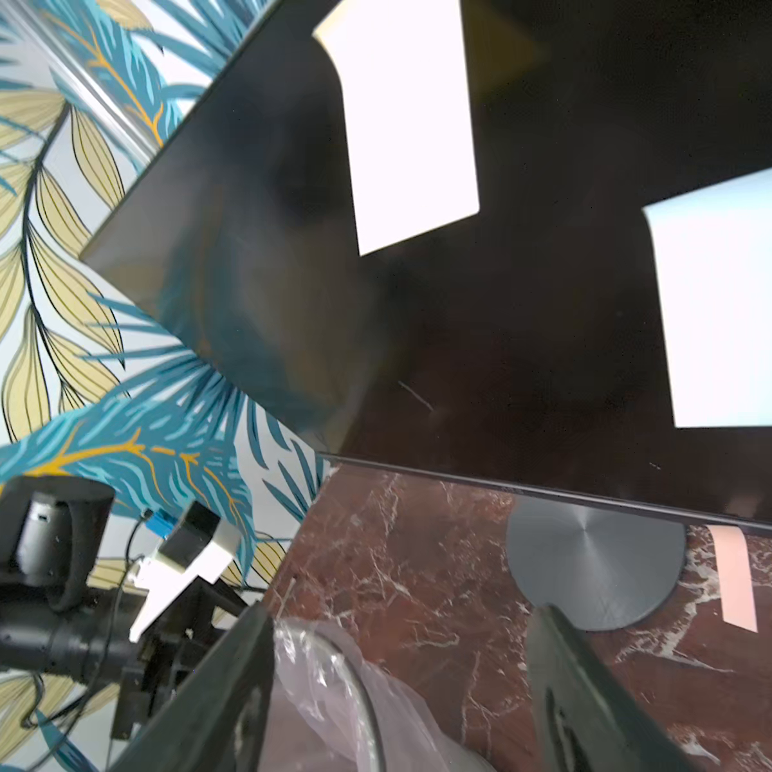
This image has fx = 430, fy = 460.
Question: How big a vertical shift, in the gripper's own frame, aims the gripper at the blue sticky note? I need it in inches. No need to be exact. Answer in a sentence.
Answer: You need 2 inches up.

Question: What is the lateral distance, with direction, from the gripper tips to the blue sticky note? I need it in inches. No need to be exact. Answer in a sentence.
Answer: My estimate is 4 inches to the right.

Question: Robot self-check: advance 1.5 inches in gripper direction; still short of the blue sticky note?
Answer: Yes

